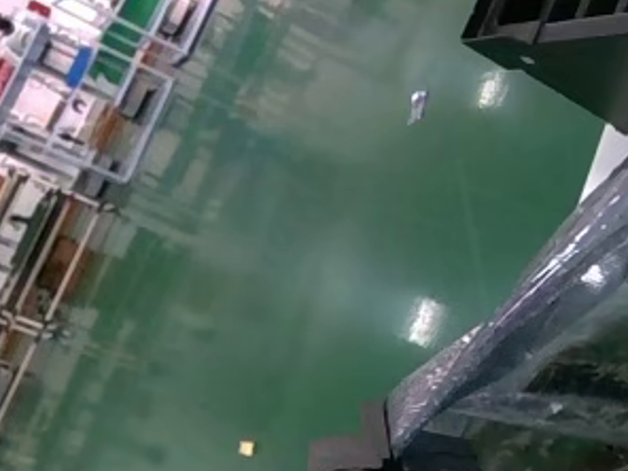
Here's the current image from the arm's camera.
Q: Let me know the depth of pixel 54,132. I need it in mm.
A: Its depth is about 6382mm.
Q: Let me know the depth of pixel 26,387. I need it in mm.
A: Its depth is about 6486mm.
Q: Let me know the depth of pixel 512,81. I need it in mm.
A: Its depth is about 2414mm.
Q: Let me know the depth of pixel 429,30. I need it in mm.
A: Its depth is about 3060mm.
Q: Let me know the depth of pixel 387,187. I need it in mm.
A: Its depth is about 2844mm.
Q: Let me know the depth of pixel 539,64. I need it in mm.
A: Its depth is about 548mm.
